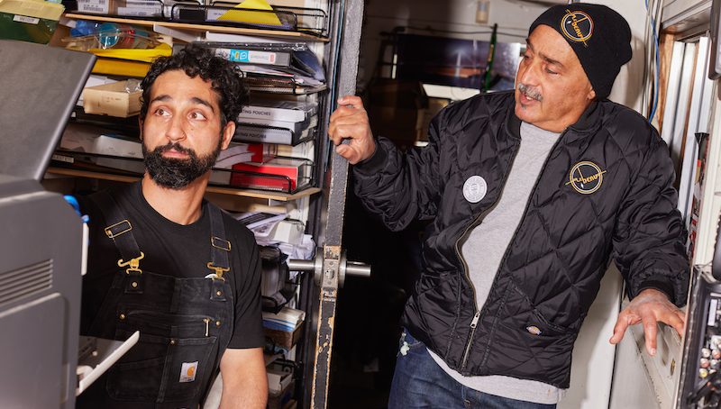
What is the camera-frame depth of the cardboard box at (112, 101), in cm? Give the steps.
Edge pixels: (82, 96), (141, 96)
Physical size across the line of sight ≈ 21.1 cm
Size in the image = 141 − 82 = 59 px
Focal length ≈ 550 px
Depth = focal length × physical size ÷ size in the image = 550 × 21.1 ÷ 59 = 196.7 cm
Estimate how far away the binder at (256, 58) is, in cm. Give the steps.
Edge pixels: (215, 54), (290, 60)
Physical size across the line of sight ≈ 26.7 cm
Size in the image = √((290 − 215)² + (60 − 54)²) = 75 px
Depth = focal length × physical size ÷ size in the image = 550 × 26.7 ÷ 75 = 195.8 cm
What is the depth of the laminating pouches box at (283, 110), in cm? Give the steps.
Edge pixels: (242, 108), (316, 112)
Physical size across the line of sight ≈ 26.9 cm
Size in the image = √((316 − 242)² + (112 − 108)²) = 74 px
Depth = focal length × physical size ÷ size in the image = 550 × 26.9 ÷ 74 = 199.9 cm
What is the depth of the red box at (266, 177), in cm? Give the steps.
Edge pixels: (232, 170), (311, 177)
Physical size across the line of sight ≈ 29.6 cm
Size in the image = √((311 − 232)² + (177 − 170)²) = 79 px
Depth = focal length × physical size ÷ size in the image = 550 × 29.6 ÷ 79 = 206.1 cm
